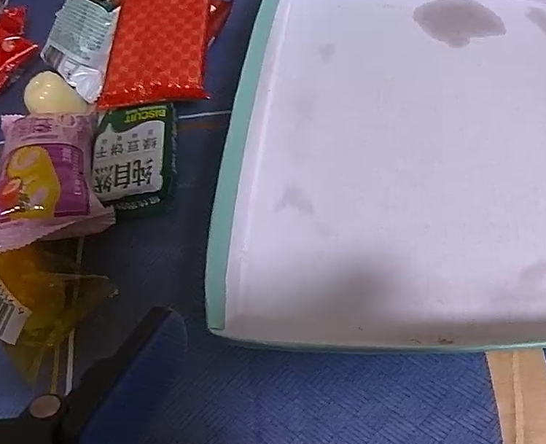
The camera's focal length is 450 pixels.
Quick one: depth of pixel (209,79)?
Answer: 0.257 m
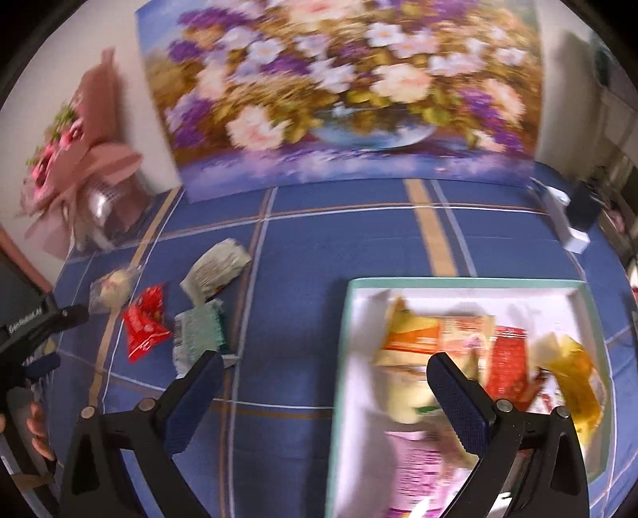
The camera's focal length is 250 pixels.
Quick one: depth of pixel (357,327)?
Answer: 0.212 m
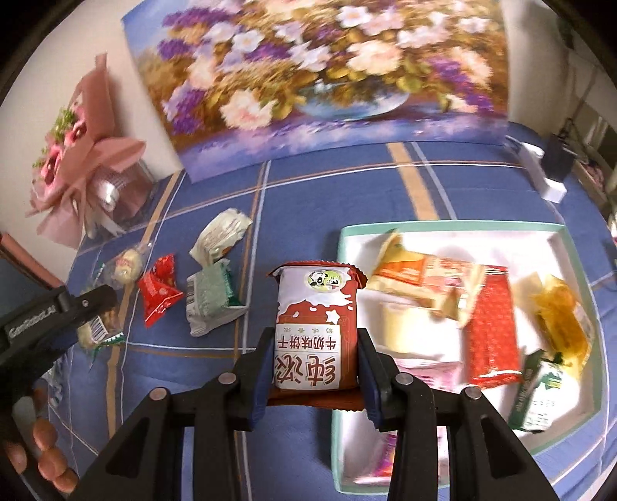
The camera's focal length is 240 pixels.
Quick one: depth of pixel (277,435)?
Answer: 0.172 m
